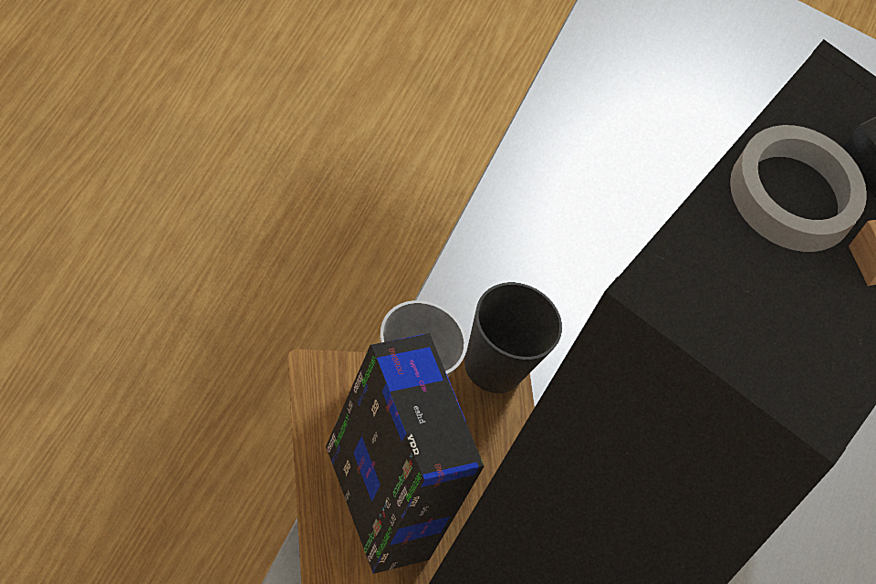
### Quick check: how far is the box located at [402, 453] from the cup located at [514, 332] in metres? Use a full sentence.
The vector from the box located at [402, 453] to the cup located at [514, 332] has a length of 0.33 metres.

### I want to know how far the surface at [386, 198] is from the surface at [334, 256]. Answer in metres. Use a full sentence.
A string stretched from the surface at [386, 198] to the surface at [334, 256] would measure 0.15 metres.

### Is it the case that the cup located at [514, 332] is closer to the camera than the surface at [82, 306]? Answer yes or no.
Yes.

### Tell me the distance from the camera to the box located at [402, 453]. Answer in metres. Use a full sentence.
The camera sees the box located at [402, 453] at a depth of 1.78 metres.

### Are the camera and the surface at [605, 458] separated by more than 1.1 metres? Answer yes or no.
Yes.

### camera to the surface at [386, 198] distance pls
Answer in metres. Use a full sentence.
The distance between the lens and the surface at [386, 198] is 3.05 metres.

### What's farther from the viewpoint: the surface at [825, 189] or the surface at [523, 306]? Use a full sentence.
Of the two, the surface at [825, 189] and the surface at [523, 306], the farther is the surface at [523, 306].

